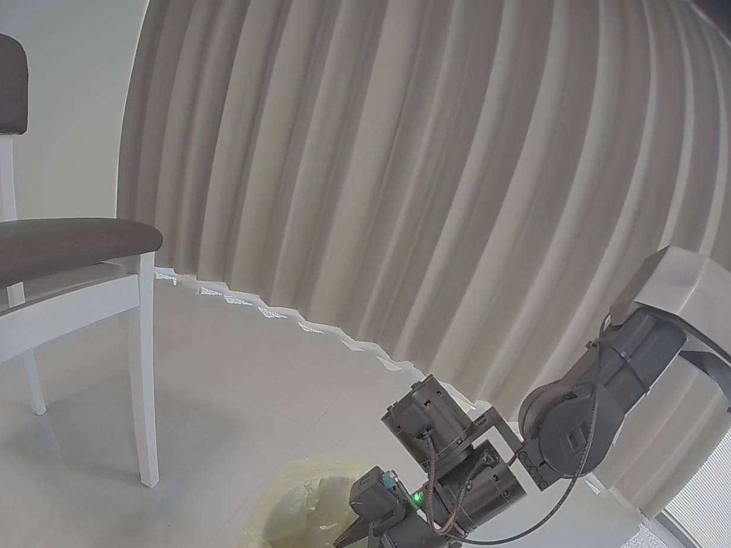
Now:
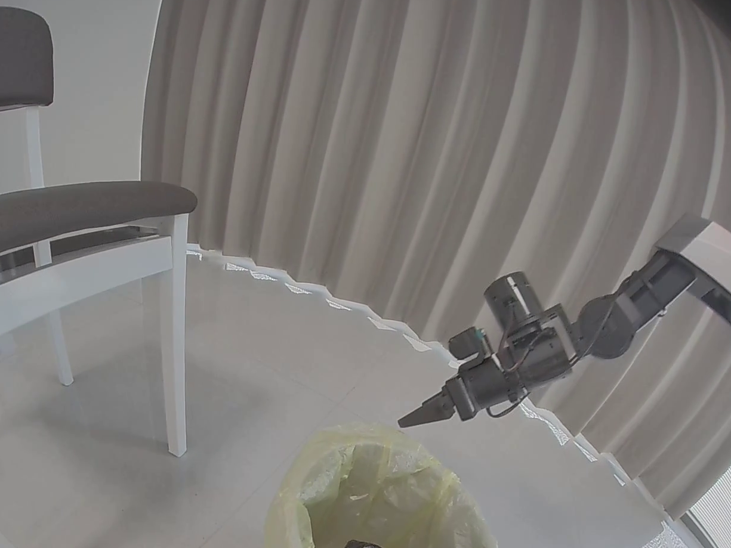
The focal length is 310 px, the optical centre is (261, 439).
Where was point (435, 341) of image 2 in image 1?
[406, 361]
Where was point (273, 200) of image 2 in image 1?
[246, 226]
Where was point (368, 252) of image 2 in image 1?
[339, 276]
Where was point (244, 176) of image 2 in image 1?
[218, 202]
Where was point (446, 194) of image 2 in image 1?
[414, 217]
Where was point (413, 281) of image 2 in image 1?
[383, 303]
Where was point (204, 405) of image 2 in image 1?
[177, 434]
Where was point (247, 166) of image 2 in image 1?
[222, 191]
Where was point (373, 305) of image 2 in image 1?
[345, 328]
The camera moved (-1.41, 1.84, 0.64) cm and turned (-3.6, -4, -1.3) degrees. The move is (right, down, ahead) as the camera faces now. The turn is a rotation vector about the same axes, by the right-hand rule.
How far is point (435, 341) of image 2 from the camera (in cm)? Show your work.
Same point in image 1: (406, 361)
Lens distortion: too large to triangulate
Depth by eye ~ 121.3 cm
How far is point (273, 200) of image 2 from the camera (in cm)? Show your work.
Same point in image 1: (246, 226)
Lens distortion: too large to triangulate
Depth by eye ~ 124.2 cm
